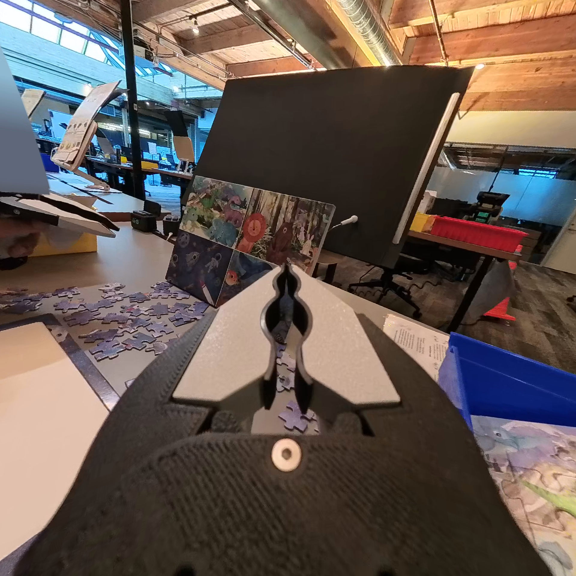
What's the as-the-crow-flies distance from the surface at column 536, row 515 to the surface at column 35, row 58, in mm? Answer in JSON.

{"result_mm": 7805}

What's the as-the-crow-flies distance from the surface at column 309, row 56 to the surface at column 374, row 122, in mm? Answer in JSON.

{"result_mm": 6046}

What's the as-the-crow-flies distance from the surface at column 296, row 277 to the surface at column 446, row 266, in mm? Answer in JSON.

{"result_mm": 4436}

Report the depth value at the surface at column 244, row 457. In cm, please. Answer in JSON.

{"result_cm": 4.9}

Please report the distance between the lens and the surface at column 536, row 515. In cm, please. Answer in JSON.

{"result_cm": 17.9}

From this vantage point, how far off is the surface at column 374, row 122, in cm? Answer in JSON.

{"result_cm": 36.1}

